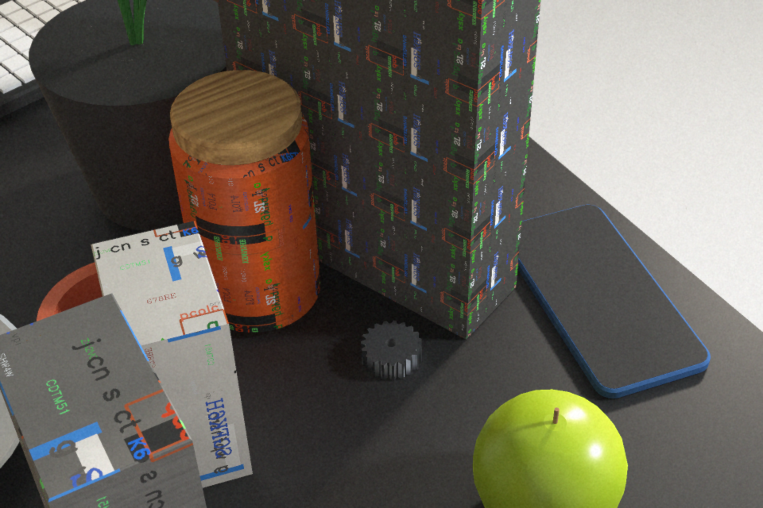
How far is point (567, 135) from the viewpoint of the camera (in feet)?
7.022

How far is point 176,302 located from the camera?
58.7 cm

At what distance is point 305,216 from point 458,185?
0.327ft

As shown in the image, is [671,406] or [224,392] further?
[671,406]

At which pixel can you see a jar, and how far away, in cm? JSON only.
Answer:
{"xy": [249, 194], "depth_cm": 65.6}

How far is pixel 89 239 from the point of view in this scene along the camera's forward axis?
80.8 cm

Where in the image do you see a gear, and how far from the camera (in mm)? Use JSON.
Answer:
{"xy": [391, 350], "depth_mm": 711}

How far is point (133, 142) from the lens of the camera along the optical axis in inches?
29.15

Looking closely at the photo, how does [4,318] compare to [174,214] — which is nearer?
[4,318]

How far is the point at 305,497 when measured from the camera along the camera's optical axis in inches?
25.66

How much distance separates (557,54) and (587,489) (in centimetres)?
183.7

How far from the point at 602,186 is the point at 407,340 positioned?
137.9 centimetres

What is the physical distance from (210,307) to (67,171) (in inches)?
12.79

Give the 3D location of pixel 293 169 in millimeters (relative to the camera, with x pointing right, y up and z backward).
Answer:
(-50, 48, -664)

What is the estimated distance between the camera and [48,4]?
1002 millimetres

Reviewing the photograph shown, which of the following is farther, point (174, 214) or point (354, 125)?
point (174, 214)

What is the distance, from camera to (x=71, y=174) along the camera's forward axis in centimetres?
85.9

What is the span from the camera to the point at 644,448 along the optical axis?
2.203 feet

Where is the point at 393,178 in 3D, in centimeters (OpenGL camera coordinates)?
(0.7, 4.4, -68.7)
